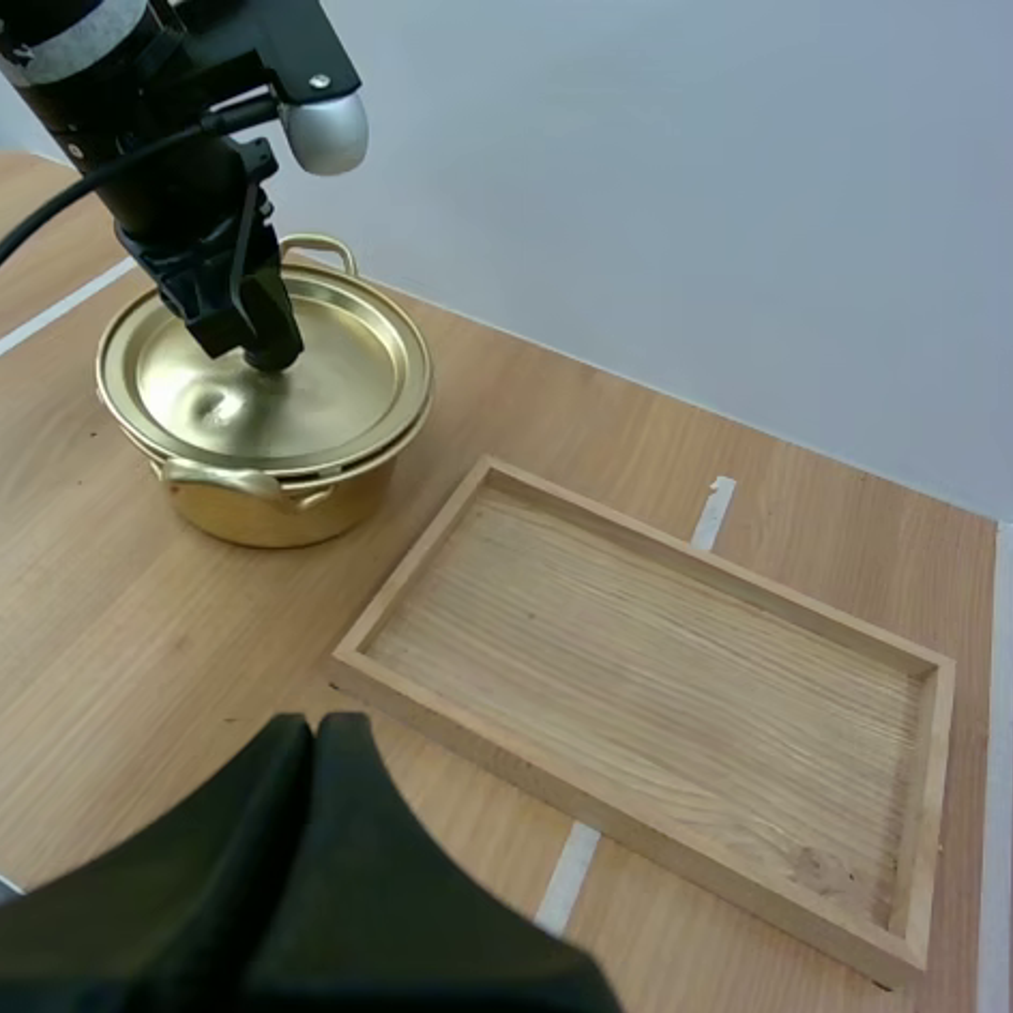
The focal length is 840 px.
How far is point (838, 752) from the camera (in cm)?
37.9
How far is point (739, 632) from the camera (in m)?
0.421
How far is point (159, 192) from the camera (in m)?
0.310
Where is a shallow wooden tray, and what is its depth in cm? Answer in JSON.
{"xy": [923, 711], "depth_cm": 39.1}
